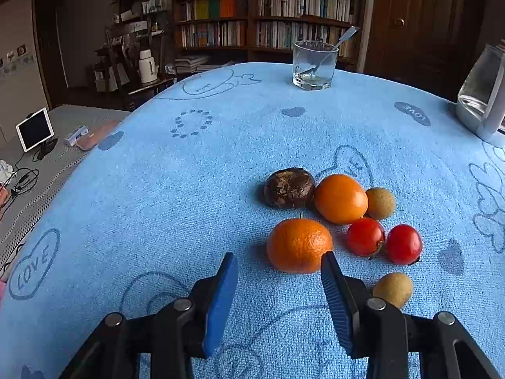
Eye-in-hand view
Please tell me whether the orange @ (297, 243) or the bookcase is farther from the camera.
the bookcase
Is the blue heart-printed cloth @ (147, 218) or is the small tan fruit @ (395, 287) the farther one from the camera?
the blue heart-printed cloth
